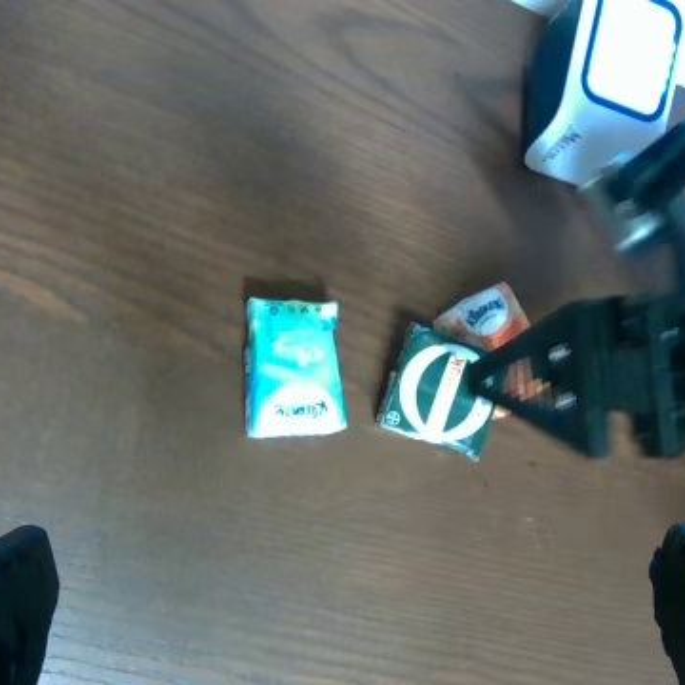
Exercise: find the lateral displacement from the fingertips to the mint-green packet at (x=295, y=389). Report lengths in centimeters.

Should be 2.9 centimeters to the left.

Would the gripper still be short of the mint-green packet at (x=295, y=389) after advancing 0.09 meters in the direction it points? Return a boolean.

true

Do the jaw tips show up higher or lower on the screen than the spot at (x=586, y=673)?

In the camera image, the jaw tips appear higher than the spot at (x=586, y=673).

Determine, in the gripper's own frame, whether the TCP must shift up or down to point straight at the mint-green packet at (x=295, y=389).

Move the gripper down.

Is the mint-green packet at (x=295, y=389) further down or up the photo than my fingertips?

The mint-green packet at (x=295, y=389) is further up in the photo.

